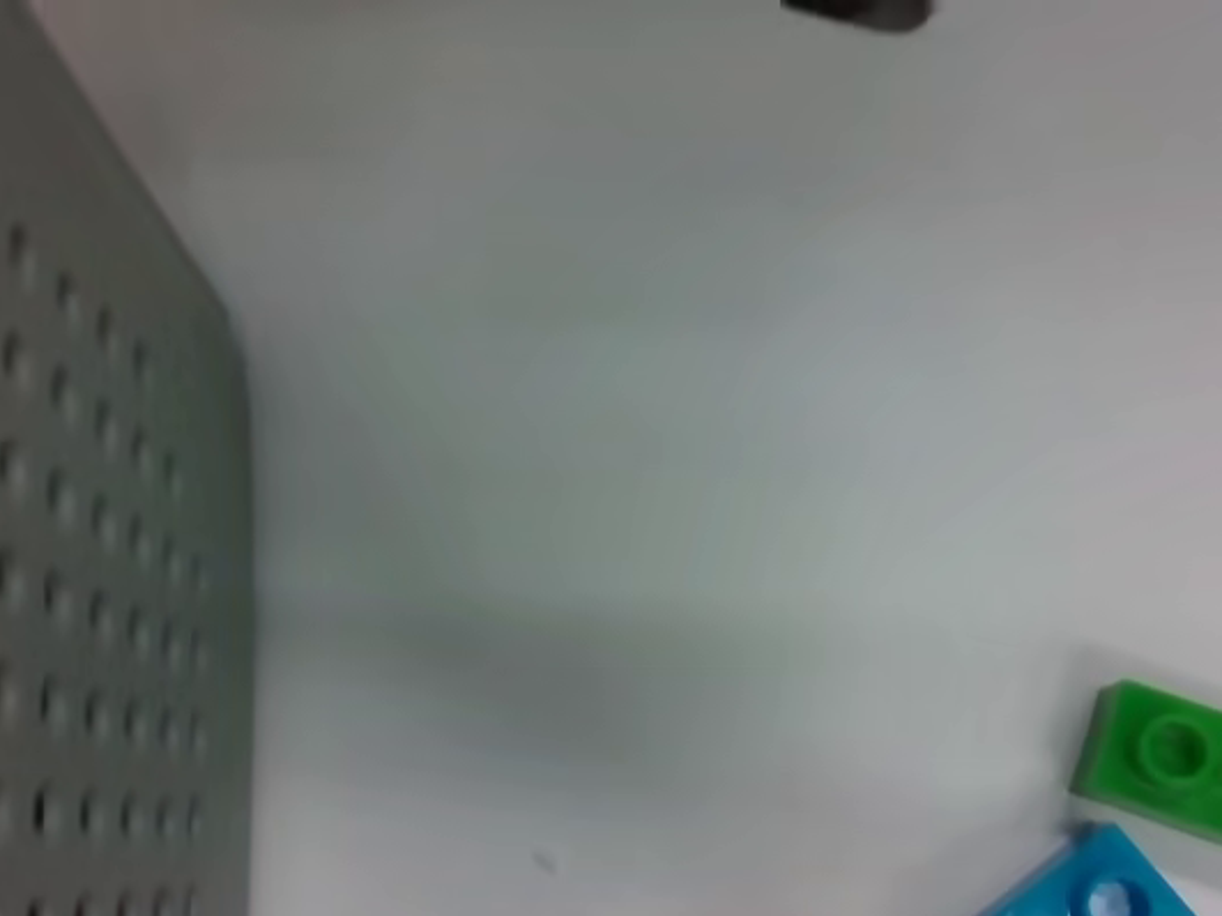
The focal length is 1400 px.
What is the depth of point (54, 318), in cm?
13.9
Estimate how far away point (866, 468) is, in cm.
20.4
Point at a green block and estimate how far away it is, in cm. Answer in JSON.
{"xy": [1154, 749], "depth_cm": 18.4}
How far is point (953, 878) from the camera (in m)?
0.192
